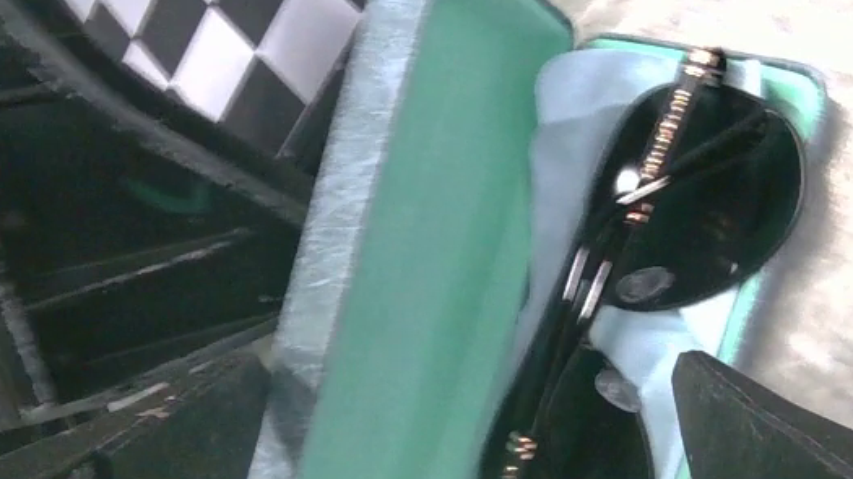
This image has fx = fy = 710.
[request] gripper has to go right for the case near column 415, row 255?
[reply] Nope
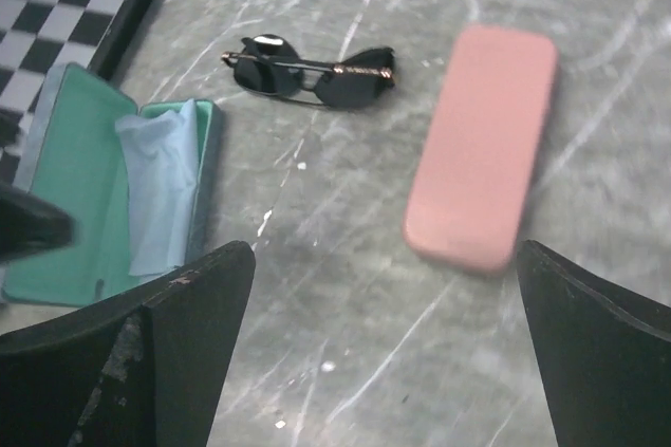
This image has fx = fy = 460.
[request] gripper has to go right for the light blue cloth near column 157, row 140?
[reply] Nope
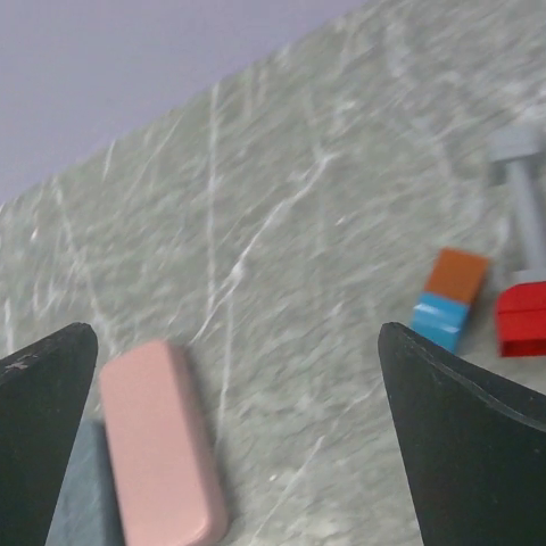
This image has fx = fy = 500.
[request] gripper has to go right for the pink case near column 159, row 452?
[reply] Nope
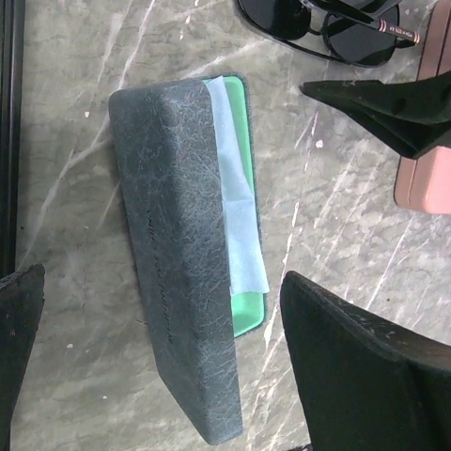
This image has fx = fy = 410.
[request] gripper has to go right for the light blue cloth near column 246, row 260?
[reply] Yep
